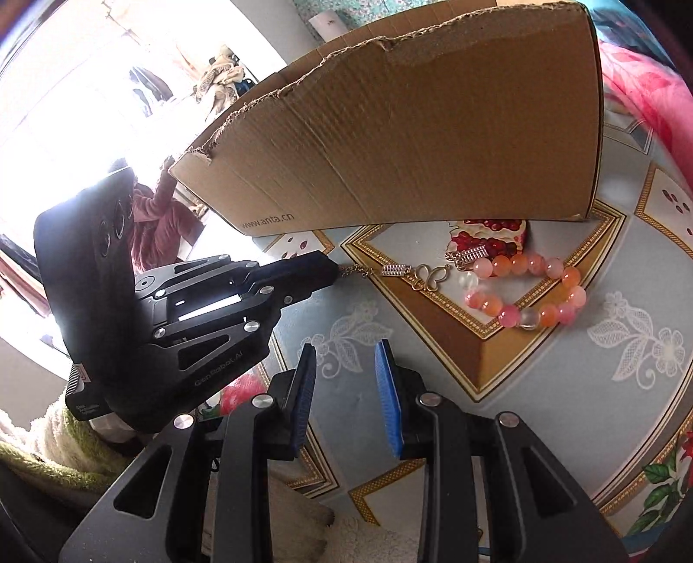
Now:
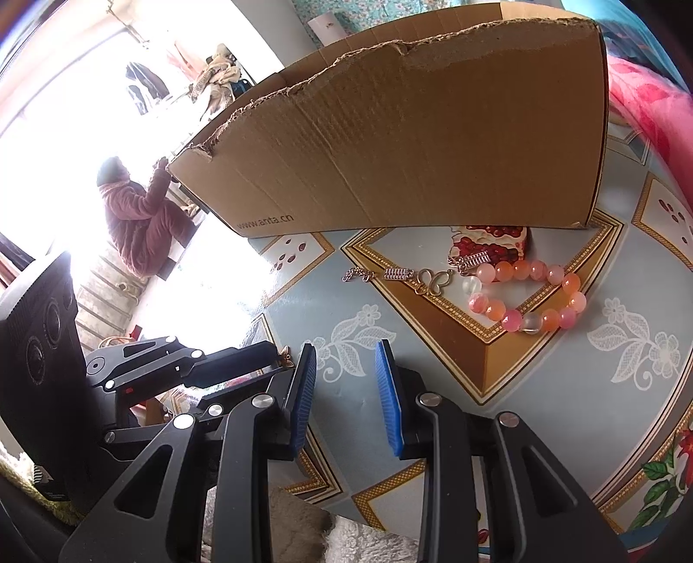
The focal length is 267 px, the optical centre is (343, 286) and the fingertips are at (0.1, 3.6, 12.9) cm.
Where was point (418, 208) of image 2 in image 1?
[415, 204]
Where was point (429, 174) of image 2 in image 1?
[425, 169]
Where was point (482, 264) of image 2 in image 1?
[479, 259]
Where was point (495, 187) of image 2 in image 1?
[491, 181]
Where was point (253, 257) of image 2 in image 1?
[257, 255]
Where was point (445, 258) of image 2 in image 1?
[443, 254]
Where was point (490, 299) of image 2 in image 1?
[487, 294]
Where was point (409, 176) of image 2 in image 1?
[406, 172]
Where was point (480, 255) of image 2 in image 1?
[477, 250]
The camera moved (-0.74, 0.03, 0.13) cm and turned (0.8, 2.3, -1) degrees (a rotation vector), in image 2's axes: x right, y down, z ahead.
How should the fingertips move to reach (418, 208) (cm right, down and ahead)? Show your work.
Match in image 1: (415, 204)
Lens distortion: small
Without the rotation = (415, 204) rotated by (-0.8, -2.3, 1) degrees = (405, 210)
Parallax in x = 405 - 418 = -13 px
Pixels from centre = 405 - 343 = 62 px
Depth = (focal length × move right - pixels from centre × move ahead) / parallax = (267 × (-0.74) - 62 × 0.13) / (-13) = (-197.58 - 8.06) / (-13) = -205.64 / (-13) = 15.8 cm
Right of the camera ≈ 4.7 cm
Down from the camera ≈ -4.9 cm
Offset = (right, down, depth) - fingertips = (4.7, -4.9, 15.8) - (0.1, 3.6, 12.9) = (4.6, -8.5, 2.9) cm
Between the fingers? no
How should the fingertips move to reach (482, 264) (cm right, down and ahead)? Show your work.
Match in image 1: (479, 259)
Lens distortion: too large to triangulate
Depth by eye ≈ 12.4 cm
Right of the camera ≈ 7.2 cm
Down from the camera ≈ -1.1 cm
Offset = (right, down, depth) - fingertips = (7.2, -1.1, 12.4) - (0.1, 3.6, 12.9) = (7.1, -4.7, -0.5) cm
Between the fingers? no
